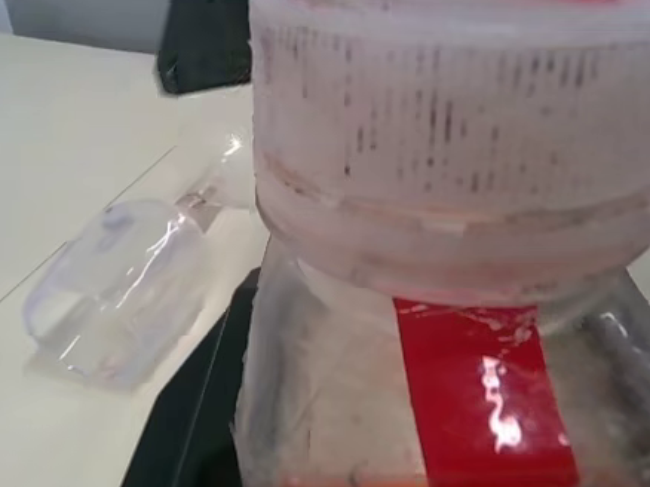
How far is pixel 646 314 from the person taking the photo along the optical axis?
0.065 metres

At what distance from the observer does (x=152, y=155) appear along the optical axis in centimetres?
48.9

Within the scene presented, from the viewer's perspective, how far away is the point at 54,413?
27.8 cm

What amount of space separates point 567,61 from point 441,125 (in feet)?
0.044

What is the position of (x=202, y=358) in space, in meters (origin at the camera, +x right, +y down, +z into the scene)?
(-0.014, 0.014, 0.072)

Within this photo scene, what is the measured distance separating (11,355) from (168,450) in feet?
0.932

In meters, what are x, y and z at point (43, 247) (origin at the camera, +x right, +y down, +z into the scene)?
(-0.175, 0.002, 0.378)

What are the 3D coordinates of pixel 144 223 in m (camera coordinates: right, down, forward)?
(-0.107, -0.012, 0.357)

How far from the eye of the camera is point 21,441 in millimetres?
266

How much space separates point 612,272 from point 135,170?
44.7 centimetres

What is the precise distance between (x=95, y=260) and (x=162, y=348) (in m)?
0.074

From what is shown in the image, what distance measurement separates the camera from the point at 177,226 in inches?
14.26

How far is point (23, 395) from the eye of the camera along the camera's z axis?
11.30 inches

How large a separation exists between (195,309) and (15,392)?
0.301ft

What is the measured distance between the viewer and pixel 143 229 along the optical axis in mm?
354

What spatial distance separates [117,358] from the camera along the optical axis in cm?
30.2

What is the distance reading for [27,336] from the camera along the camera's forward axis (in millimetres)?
317
